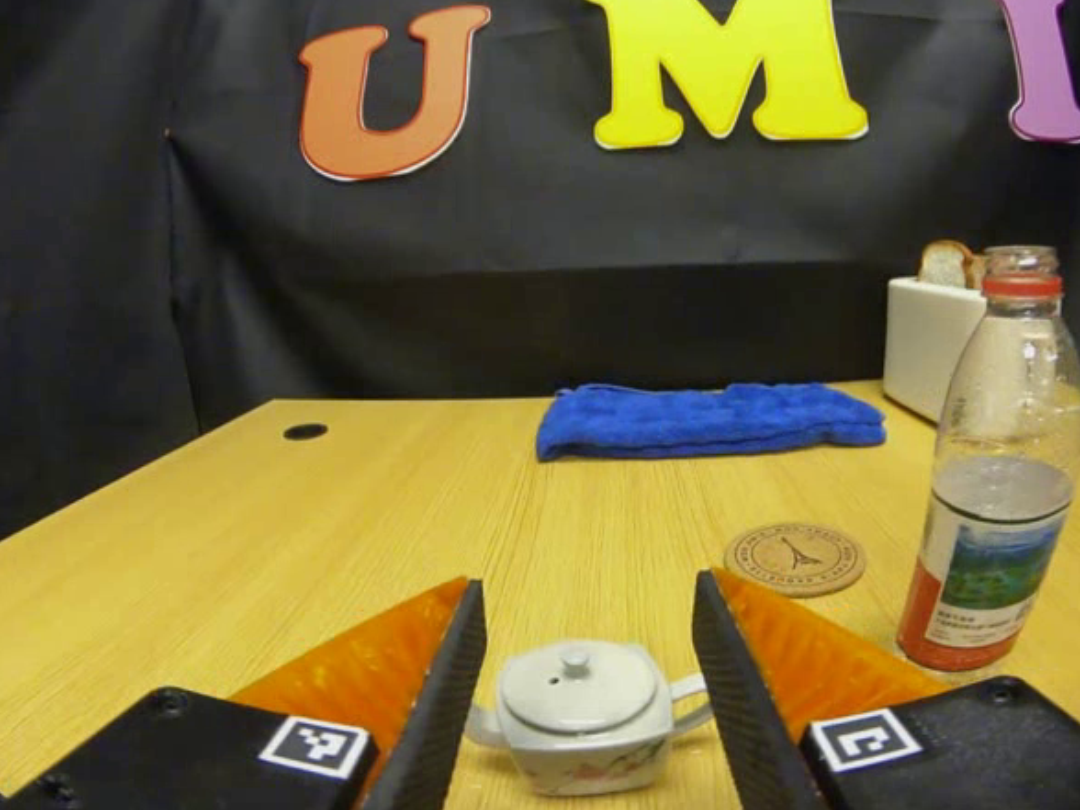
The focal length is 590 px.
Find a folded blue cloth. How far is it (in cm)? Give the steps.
Location: (708, 419)
Endpoints: (540, 422), (883, 417)
Size in the image = sqrt((883 - 540)**2 + (422 - 417)**2) = 343 px
True size ~ 32.6 cm
Depth = focal length * true size / size in the image = 590 * 32.6 / 343 = 56.1 cm
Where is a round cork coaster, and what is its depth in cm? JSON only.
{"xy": [792, 557], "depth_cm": 31.5}
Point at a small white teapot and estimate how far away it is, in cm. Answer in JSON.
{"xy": [585, 715], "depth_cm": 12.5}
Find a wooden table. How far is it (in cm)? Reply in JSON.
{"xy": [305, 535], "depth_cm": 35.7}
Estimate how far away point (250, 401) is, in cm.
79.3
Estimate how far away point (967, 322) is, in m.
0.438
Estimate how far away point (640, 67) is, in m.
0.638
